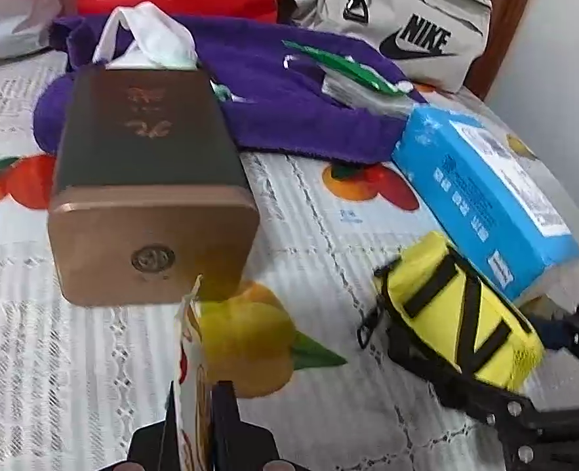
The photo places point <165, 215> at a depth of 14.0 cm.
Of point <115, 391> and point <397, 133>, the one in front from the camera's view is point <115, 391>.
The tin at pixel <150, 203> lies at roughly 13.4 cm from the camera.
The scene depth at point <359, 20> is 44.9 cm.
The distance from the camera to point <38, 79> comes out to 28.9 cm.
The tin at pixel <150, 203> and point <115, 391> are 7.7 cm apart.
